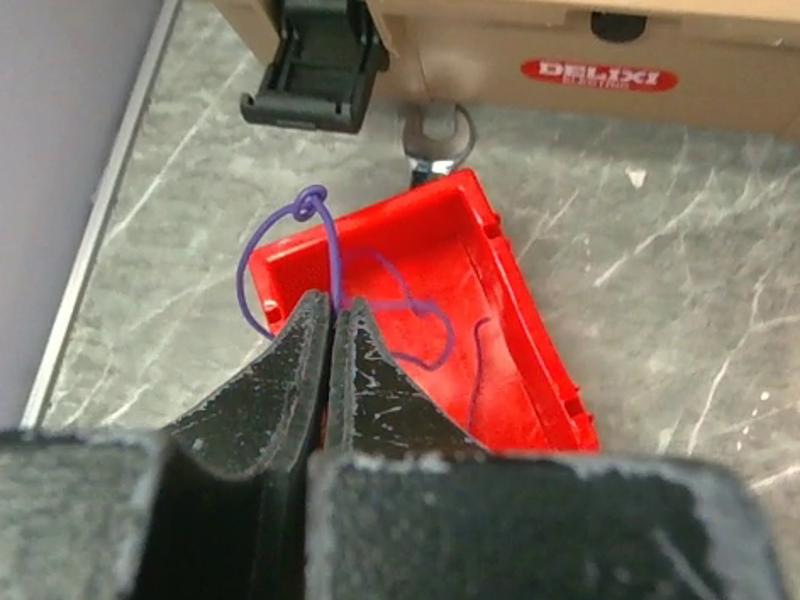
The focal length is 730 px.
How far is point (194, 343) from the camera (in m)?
0.449
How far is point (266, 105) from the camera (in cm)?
31.2
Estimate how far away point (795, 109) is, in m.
0.371
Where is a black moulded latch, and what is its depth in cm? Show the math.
Position in the image: (329, 60)
Endpoints: (281, 39), (383, 70)
Apparent span = sqrt((383 - 281)^2 + (70 - 39)^2) = 107 px
Actual span ≈ 5.0 cm
Depth = focal length * actual span / apparent span = 730 * 5.0 / 107 = 34.1 cm
